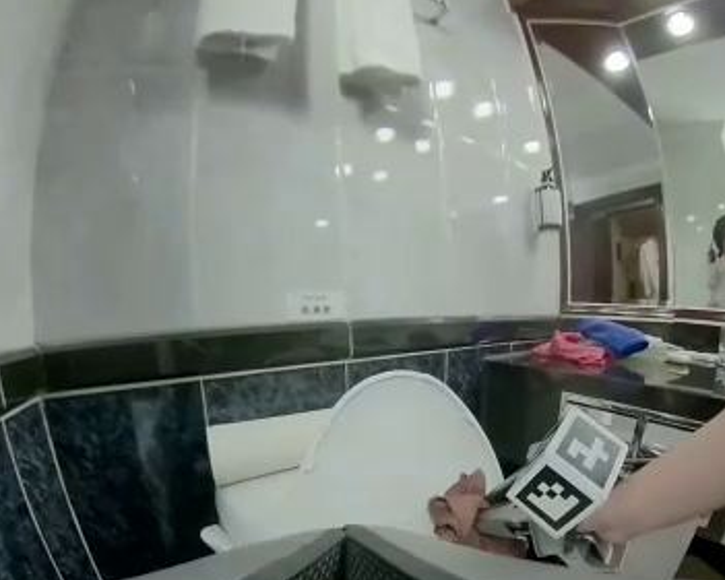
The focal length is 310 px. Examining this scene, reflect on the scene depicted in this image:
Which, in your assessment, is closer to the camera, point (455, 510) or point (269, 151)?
point (455, 510)

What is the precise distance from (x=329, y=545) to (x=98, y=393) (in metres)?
0.415

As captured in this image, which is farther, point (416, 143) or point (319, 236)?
point (416, 143)

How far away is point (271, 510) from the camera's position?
0.934ft

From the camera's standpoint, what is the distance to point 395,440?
31.4cm

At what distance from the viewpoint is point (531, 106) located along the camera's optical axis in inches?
34.27

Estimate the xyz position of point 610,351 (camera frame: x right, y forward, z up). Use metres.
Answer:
(0.558, 0.597, -0.109)

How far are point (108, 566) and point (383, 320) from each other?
2.024 feet

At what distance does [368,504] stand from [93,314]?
416mm

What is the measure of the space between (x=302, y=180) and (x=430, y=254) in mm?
272

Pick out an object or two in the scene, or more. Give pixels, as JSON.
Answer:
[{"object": "large mirror", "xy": [697, 135]}]

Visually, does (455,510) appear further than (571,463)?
Yes

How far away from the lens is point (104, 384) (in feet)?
1.045

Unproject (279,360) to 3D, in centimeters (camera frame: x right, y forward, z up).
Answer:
(-12.3, 44.4, -10.2)

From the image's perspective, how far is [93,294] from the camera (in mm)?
328

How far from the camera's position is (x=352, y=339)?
1.660 feet

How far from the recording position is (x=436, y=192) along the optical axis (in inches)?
24.78

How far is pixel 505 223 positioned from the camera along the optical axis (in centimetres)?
73.7
